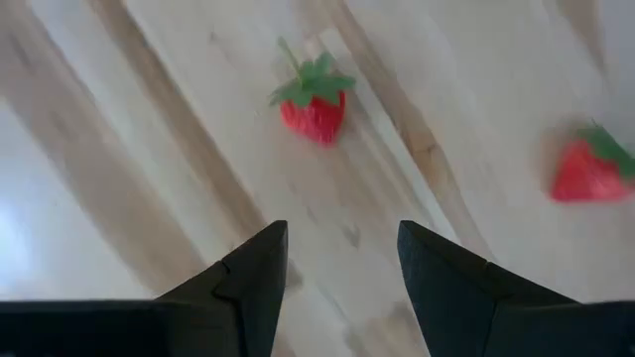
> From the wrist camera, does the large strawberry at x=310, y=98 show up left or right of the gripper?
left
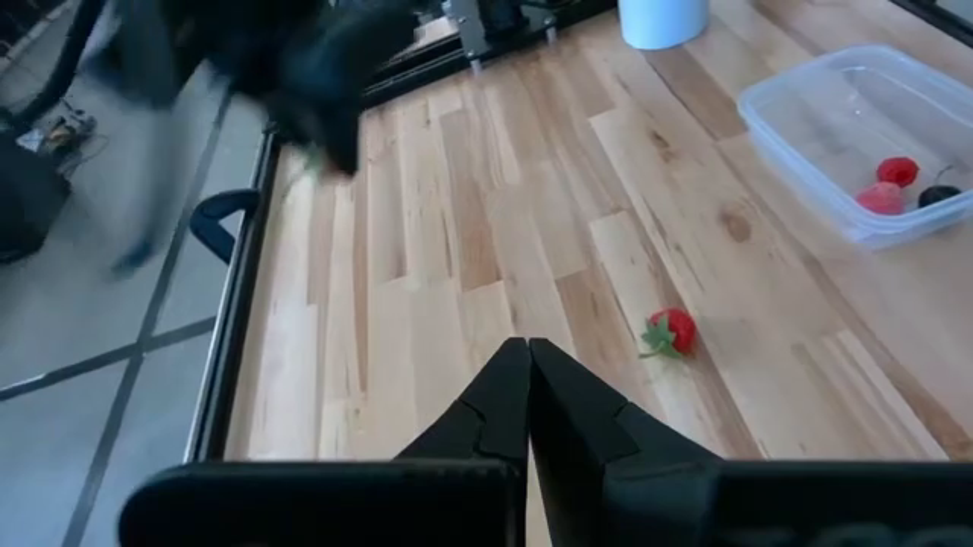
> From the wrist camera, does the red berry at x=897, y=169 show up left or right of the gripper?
right
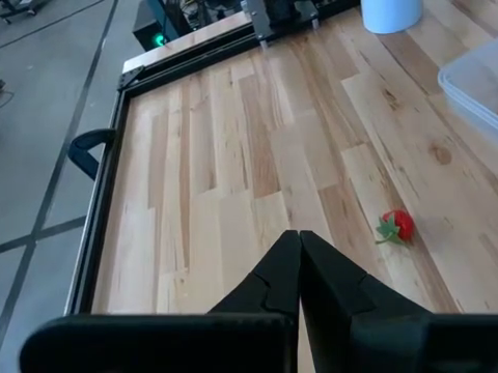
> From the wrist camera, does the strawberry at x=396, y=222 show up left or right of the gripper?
right
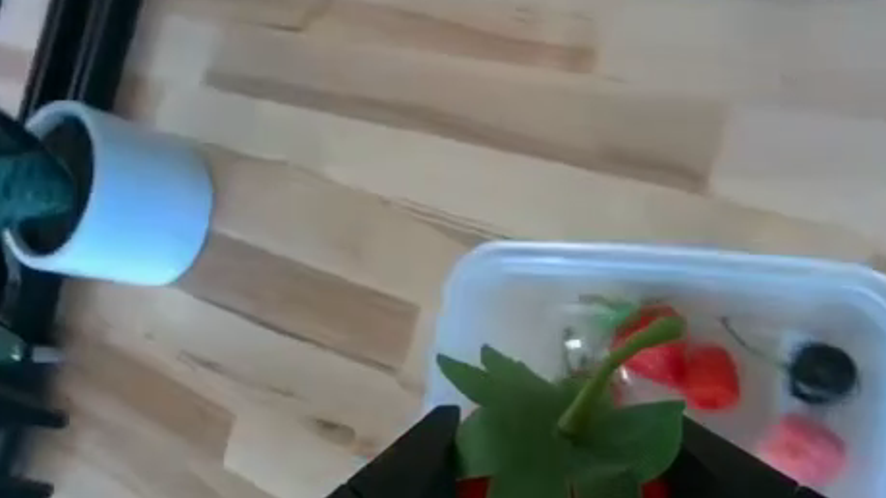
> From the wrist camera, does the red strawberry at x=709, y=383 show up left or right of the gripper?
right
